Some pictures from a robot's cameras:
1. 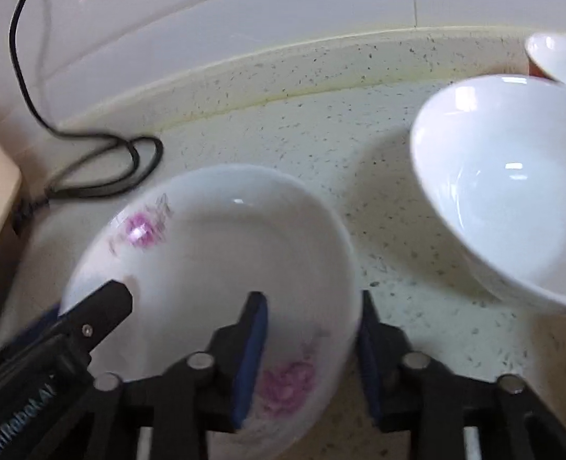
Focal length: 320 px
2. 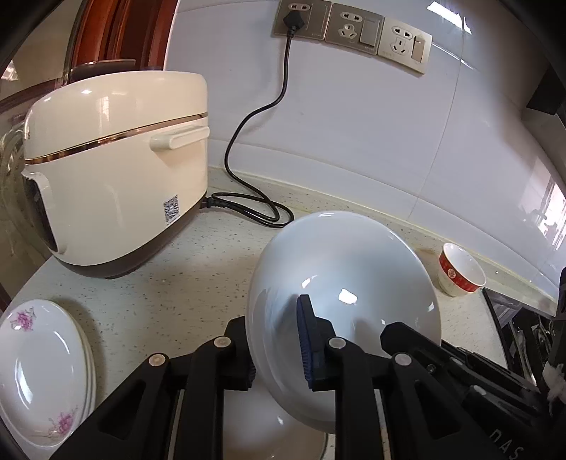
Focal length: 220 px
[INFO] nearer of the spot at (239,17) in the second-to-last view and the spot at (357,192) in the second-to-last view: spot at (357,192) in the second-to-last view
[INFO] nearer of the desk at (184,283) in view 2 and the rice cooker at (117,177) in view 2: rice cooker
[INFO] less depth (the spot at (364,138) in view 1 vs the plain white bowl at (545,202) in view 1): plain white bowl at (545,202) in view 1
